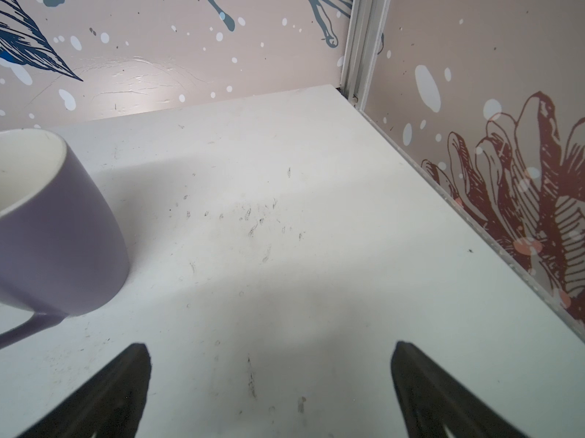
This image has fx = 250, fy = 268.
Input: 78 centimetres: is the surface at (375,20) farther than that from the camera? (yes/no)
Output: No.
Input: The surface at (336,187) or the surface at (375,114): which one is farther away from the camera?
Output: The surface at (375,114).
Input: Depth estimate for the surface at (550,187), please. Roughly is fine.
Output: 24 centimetres.
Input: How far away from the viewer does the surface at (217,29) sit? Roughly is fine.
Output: 35 centimetres.
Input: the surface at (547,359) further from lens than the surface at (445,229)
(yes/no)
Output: No.
